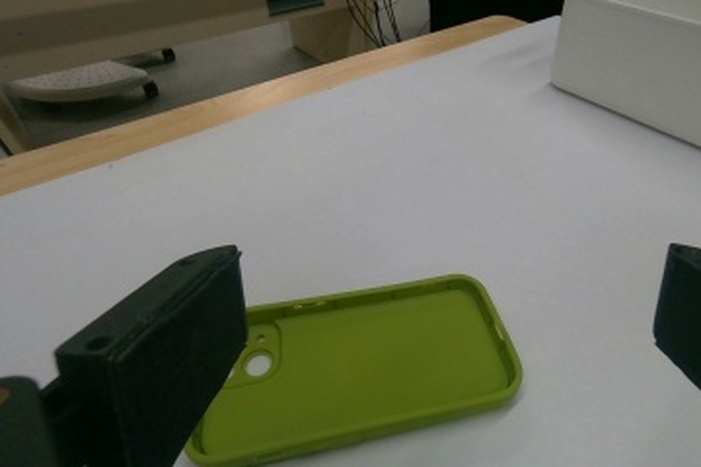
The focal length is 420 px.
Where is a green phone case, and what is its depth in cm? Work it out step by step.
Location: (392, 357)
Edge pixels: (327, 296), (361, 440)
Size in the image = √((361 - 327)² + (440 - 296)²) = 148 px
True size ≈ 7.7 cm
Depth = focal length · true size / size in the image = 420 · 7.7 / 148 = 21.9 cm
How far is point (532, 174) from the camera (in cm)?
33.6
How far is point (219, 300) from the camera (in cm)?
7.8
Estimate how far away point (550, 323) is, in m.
0.235
